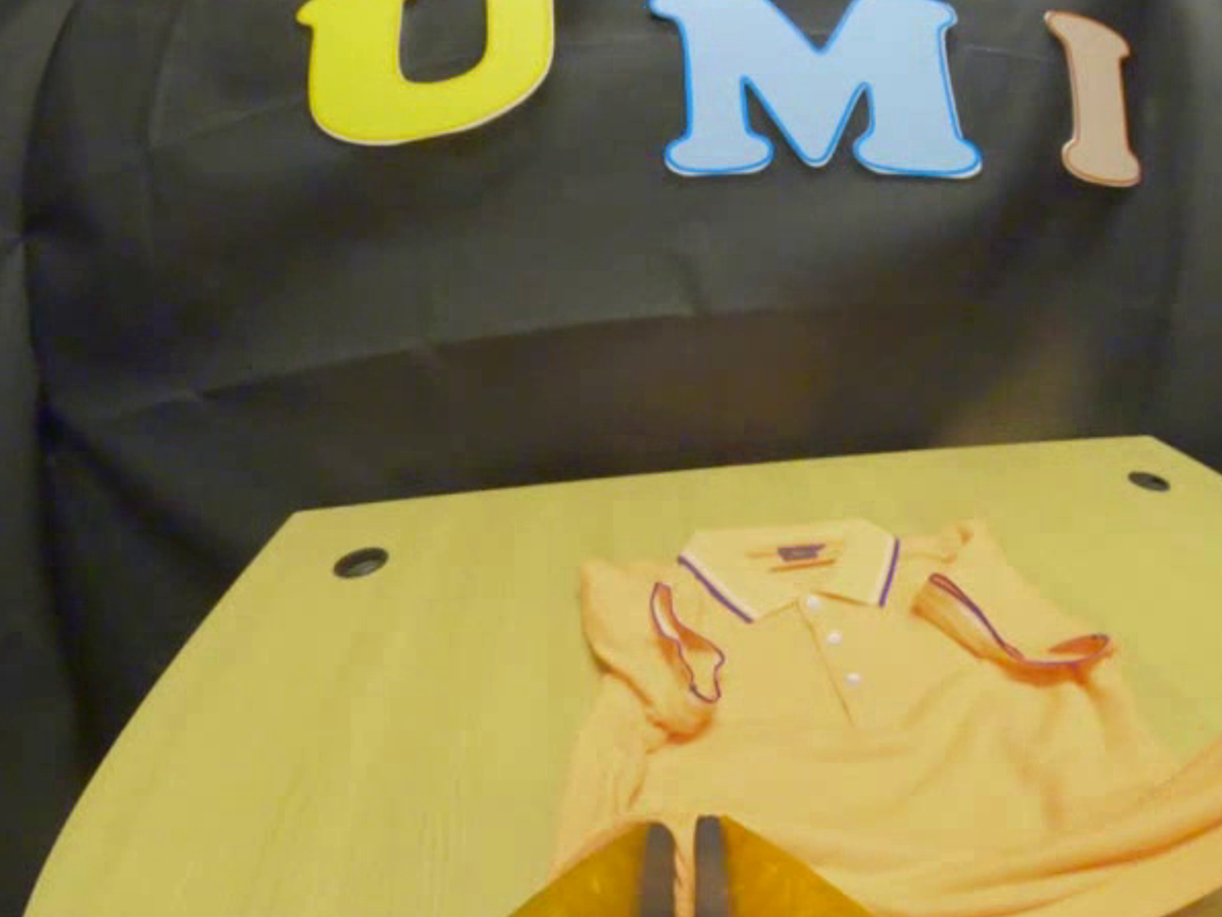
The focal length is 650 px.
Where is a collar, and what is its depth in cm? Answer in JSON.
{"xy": [728, 554], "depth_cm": 55.1}
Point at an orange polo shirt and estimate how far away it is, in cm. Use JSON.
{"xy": [856, 694], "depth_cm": 39.2}
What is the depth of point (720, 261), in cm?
70.9
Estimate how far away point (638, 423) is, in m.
0.783
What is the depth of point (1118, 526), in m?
0.550
